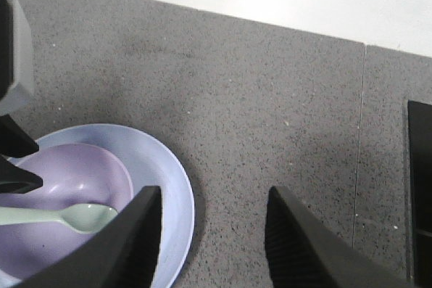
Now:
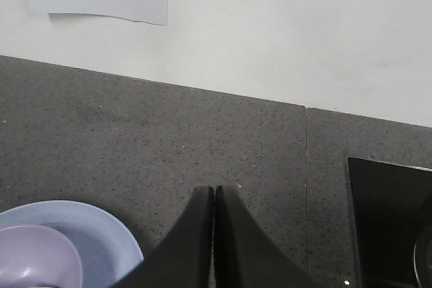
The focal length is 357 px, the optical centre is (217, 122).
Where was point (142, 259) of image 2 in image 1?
[189, 186]
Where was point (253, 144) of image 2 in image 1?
[304, 81]
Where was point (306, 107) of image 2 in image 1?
[366, 44]
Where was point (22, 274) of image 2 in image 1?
[75, 190]
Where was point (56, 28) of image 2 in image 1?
out of view
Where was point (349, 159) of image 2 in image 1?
[409, 102]
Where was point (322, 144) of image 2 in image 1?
[380, 85]
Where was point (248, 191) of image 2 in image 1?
[297, 130]
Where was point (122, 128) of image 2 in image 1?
[169, 57]
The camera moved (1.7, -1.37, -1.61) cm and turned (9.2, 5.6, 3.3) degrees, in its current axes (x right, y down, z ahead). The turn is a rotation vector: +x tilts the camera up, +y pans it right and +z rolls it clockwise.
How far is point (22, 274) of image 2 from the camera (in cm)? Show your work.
Same point in image 1: (75, 190)
Lens distortion: small
Without the rotation = (75, 190) rotated by (-9.2, -5.6, -3.3) degrees = (31, 267)
Parallax in x = 31 - 22 = 9 px, too small to triangulate
Depth ~ 36.6 cm
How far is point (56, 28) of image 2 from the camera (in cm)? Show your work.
Same point in image 1: out of view, so can't triangulate
Depth ~ 58.7 cm
